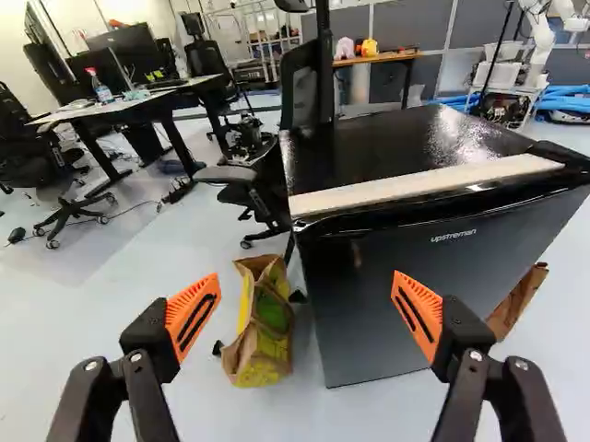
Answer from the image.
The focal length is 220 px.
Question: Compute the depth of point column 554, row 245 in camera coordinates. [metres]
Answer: Its depth is about 1.102 m.

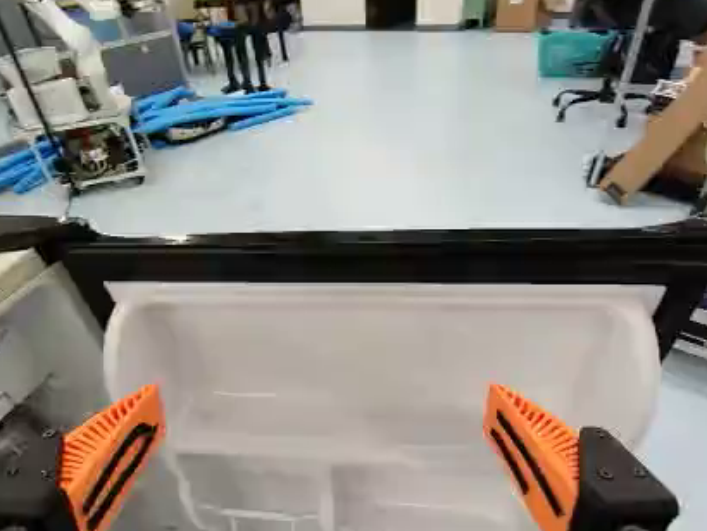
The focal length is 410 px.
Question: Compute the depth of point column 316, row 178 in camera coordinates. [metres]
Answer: Its depth is about 2.374 m.

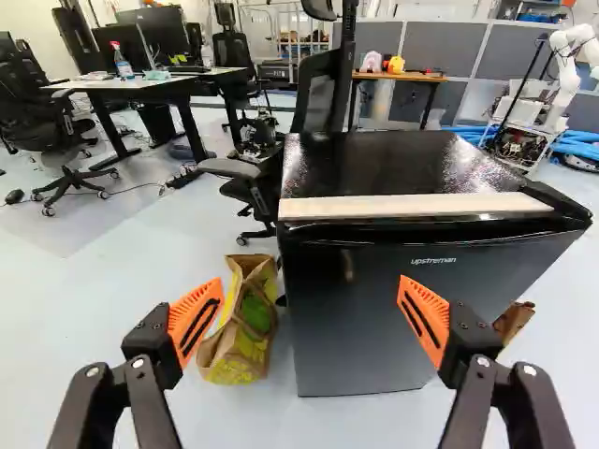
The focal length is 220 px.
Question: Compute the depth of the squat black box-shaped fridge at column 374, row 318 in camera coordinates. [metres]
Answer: Its depth is about 0.444 m.

